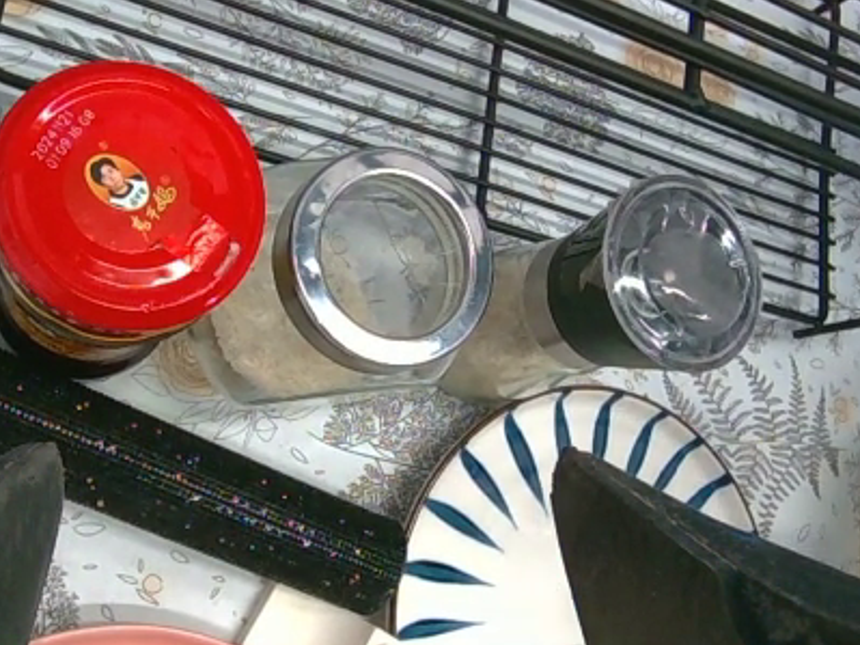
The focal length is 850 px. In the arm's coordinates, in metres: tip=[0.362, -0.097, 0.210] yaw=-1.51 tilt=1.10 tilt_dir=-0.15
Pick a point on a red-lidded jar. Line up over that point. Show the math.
Red-lidded jar: pixel (123, 195)
Spot straight below the gripper: (143, 490)
Gap right in the picture ≈ -0.026 m
Gap up in the picture ≈ 0.065 m
Picture right, in the arm's axes = (cos(yaw), sin(yaw)) = (cos(-1.51), sin(-1.51)) = (0.061, -0.998)
Picture up, in the arm's axes = (-sin(yaw), cos(yaw)) = (0.998, 0.061)
Move = gap right * picture right + gap up * picture up = -0.026 * (0.061, -0.998) + 0.065 * (0.998, 0.061) = (0.063, 0.030) m
Target = tip + move = (0.362, -0.097) + (0.063, 0.030) = (0.425, -0.067) m
Distance to move = sqrt(0.063^2 + 0.030^2) = 0.070 m
Already lined up (within 0.02 m)? 0.070 >= 0.02, so no
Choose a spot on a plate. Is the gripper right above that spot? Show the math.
Plate: pixel (488, 626)
Spot straight below the gripper: (143, 490)
Gap right in the picture ≈ 0.154 m
Gap up in the picture ≈ -0.054 m
Picture right, in the arm's axes = (cos(yaw), sin(yaw)) = (cos(-1.51), sin(-1.51)) = (0.061, -0.998)
Picture up, in the arm's axes = (-sin(yaw), cos(yaw)) = (0.998, 0.061)
Move = gap right * picture right + gap up * picture up = 0.154 * (0.061, -0.998) + (-0.054) * (0.998, 0.061) = (-0.044, -0.157) m
Target = tip + move = (0.362, -0.097) + (-0.044, -0.157) = (0.318, -0.254) m
Distance to move = sqrt((-0.044)^2 + (-0.157)^2) = 0.163 m
Lined up (within 0.02 m)? 0.163 >= 0.02, so no
